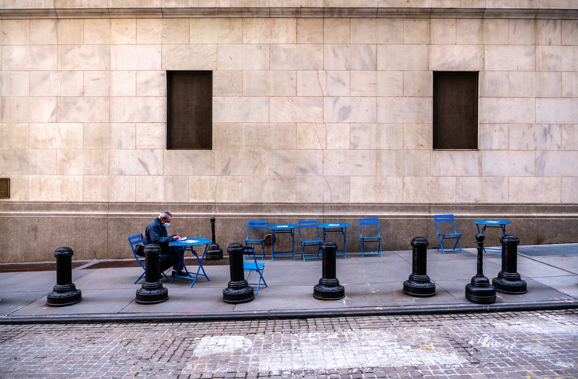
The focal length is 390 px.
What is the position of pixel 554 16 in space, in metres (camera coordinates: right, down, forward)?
(7.28, -4.75, 10.73)

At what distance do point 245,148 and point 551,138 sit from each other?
845cm

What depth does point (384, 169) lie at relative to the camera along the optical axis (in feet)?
35.3

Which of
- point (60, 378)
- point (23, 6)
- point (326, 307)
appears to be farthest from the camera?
point (23, 6)

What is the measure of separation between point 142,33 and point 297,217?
6585mm

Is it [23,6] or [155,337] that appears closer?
[155,337]

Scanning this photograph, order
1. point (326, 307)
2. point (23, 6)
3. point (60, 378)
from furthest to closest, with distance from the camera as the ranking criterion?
1. point (23, 6)
2. point (326, 307)
3. point (60, 378)

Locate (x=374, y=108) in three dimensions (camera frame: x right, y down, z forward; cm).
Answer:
(234, -223, 1073)

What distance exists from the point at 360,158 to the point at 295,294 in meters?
5.00

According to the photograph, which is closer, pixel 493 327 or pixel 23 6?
pixel 493 327

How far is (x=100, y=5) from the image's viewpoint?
1052 centimetres

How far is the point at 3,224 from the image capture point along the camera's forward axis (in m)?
10.6

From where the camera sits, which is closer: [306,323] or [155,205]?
[306,323]

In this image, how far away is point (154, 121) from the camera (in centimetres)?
1067

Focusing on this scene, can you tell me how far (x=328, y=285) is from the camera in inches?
267

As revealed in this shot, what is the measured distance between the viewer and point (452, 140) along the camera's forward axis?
35.9 feet

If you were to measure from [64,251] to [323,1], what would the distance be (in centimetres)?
864

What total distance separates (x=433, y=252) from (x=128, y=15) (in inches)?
411

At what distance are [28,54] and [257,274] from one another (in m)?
8.76

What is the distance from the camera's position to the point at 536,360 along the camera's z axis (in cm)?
438

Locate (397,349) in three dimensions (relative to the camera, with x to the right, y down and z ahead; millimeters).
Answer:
(1323, 1958, 4770)

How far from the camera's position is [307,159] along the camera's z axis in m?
10.7

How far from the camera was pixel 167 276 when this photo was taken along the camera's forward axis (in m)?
8.44
